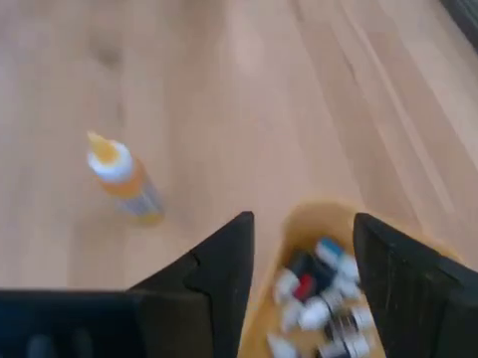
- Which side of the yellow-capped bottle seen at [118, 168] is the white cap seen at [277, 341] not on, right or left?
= left
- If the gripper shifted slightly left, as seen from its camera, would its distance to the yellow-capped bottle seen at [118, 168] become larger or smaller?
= smaller
